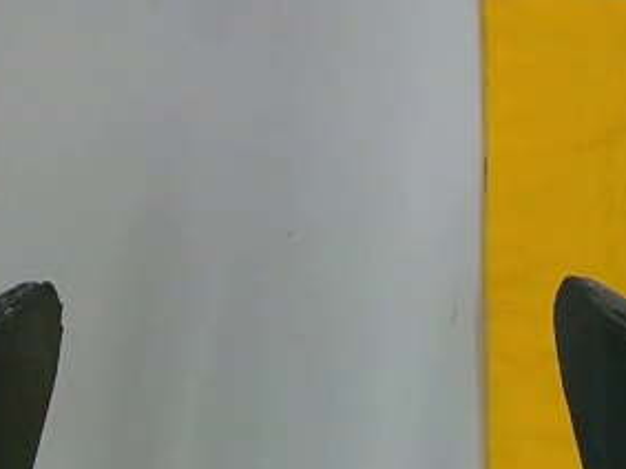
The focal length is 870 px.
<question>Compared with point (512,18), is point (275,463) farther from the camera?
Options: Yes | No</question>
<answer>No</answer>
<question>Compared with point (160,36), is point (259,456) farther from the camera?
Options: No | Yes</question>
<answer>No</answer>
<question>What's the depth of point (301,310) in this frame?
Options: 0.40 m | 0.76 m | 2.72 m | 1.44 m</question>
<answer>0.40 m</answer>
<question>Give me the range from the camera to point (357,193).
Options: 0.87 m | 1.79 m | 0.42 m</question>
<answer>0.42 m</answer>
